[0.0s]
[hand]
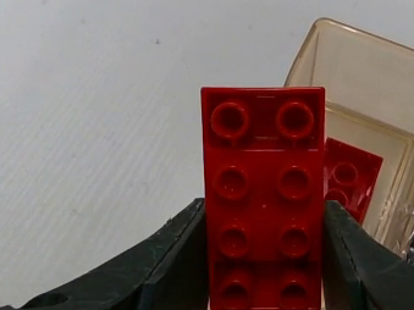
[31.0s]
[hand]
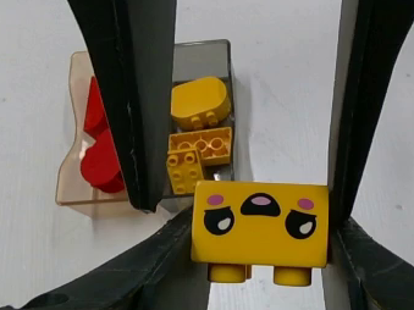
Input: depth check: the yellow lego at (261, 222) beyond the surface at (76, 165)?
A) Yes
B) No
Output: B
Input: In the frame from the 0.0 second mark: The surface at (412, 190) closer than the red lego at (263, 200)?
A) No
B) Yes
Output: A
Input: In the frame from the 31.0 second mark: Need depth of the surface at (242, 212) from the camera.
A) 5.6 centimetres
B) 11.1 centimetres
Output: B
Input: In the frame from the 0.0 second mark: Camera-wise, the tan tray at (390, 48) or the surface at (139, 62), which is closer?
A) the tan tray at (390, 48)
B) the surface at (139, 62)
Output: A
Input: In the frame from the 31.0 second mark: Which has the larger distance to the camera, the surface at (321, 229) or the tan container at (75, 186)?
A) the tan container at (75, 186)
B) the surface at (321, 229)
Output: A
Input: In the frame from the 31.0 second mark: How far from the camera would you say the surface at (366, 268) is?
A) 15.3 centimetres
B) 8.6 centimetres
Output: B
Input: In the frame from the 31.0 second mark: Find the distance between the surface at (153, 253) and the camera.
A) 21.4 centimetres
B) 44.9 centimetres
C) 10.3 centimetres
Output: C
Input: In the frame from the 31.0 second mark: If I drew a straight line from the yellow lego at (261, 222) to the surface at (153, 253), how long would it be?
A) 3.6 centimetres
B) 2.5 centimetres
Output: B
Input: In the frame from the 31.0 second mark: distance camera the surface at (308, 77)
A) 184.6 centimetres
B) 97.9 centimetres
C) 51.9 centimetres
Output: C
